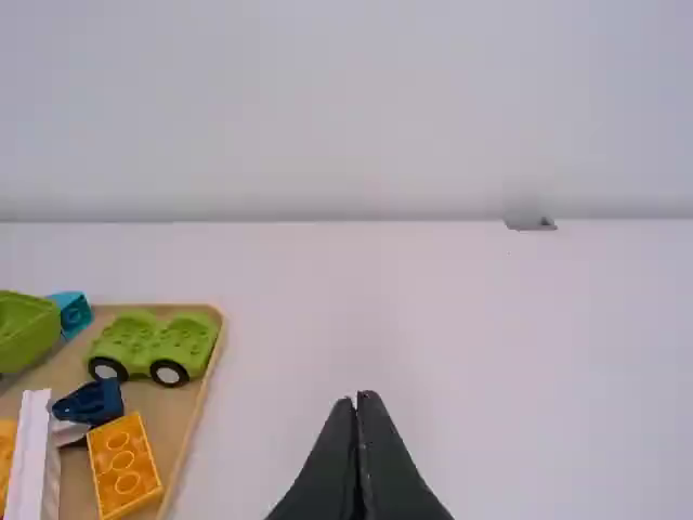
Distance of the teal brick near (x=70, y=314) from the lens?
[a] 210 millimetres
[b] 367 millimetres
[b]
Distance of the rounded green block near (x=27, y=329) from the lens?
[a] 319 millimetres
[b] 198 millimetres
[a]
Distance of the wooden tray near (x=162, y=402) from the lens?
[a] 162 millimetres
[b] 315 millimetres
[b]
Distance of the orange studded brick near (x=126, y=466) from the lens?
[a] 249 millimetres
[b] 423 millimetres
[a]
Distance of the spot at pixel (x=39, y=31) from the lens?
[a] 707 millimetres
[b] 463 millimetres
[b]
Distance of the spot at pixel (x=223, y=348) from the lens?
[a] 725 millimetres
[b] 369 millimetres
[b]
